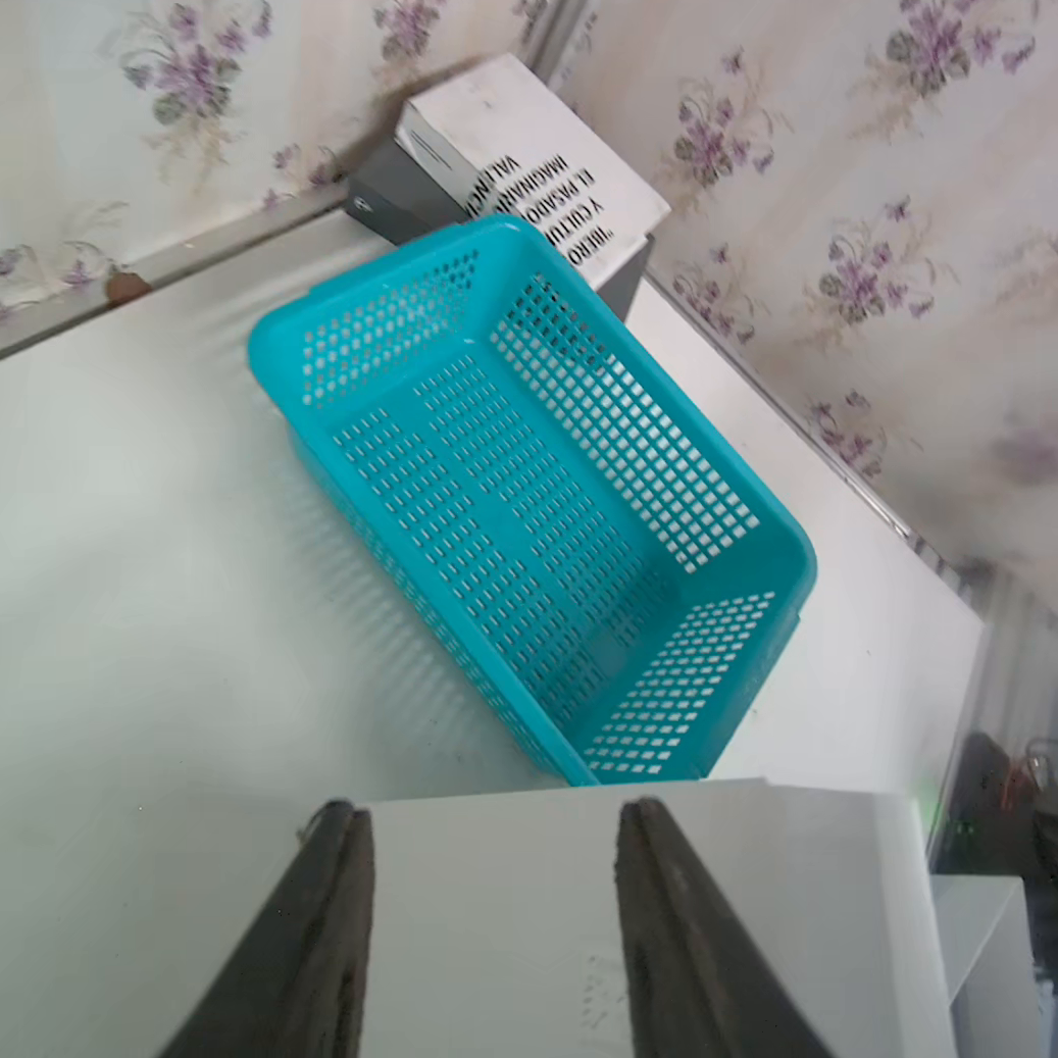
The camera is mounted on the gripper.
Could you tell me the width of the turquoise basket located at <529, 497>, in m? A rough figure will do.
0.36 meters or so.
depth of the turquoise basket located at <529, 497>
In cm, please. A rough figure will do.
55 centimeters from the camera.
